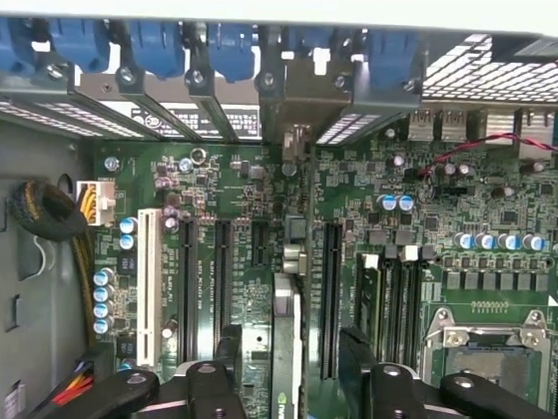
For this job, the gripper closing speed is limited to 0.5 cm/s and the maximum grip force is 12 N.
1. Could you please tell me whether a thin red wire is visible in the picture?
Yes, there is.
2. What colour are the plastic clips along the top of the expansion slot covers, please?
Blue
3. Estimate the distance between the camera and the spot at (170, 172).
8.7 in
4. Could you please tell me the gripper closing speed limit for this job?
0.5 cm/s
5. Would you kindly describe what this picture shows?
It shows the inside of an open computer case with a circuit board, expansion slots and an installed card, with dark gripper fingers at the bottom edge.
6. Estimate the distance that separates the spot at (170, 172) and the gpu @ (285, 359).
4.8 in
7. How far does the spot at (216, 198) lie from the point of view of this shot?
8.8 in
